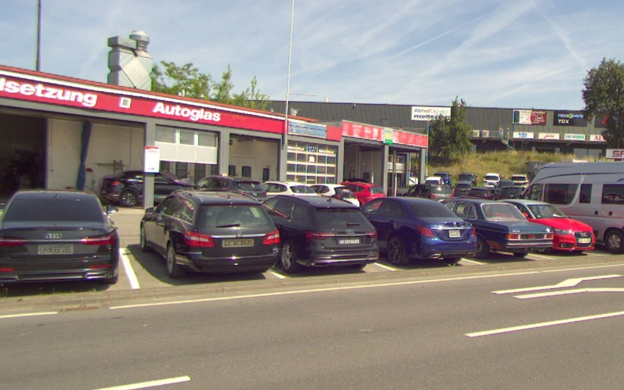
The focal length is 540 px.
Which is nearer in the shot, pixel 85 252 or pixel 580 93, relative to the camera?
pixel 85 252

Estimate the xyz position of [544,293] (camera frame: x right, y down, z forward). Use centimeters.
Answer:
(373, 152, 829)

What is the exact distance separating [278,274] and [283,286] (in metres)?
1.24

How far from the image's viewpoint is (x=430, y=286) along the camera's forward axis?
29.5 ft

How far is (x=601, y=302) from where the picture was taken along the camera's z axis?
7.55 meters

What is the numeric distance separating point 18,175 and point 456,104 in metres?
54.9

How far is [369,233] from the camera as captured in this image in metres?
10.7

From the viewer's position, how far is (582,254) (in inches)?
506

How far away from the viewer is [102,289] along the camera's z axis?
8.54 m

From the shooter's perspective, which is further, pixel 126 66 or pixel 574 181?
pixel 126 66

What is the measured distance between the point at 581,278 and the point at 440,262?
9.37 ft

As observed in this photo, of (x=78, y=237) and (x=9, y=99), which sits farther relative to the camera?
(x=9, y=99)

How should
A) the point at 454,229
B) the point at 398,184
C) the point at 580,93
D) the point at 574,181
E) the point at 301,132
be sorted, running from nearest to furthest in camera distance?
the point at 454,229 < the point at 574,181 < the point at 301,132 < the point at 398,184 < the point at 580,93

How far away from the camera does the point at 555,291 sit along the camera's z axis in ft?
27.5

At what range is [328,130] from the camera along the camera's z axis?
31.4 meters

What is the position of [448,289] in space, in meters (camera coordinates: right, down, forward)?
(2.19, 1.46, 8.45)

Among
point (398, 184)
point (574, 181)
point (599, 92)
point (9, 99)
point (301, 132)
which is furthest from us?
point (599, 92)

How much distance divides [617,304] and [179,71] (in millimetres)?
44466

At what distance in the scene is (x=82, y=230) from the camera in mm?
8611

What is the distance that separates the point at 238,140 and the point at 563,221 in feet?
76.3

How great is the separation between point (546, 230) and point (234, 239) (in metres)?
7.84

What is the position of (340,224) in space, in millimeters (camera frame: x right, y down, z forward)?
(557, 544, 10173)

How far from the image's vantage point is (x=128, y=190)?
81.3ft
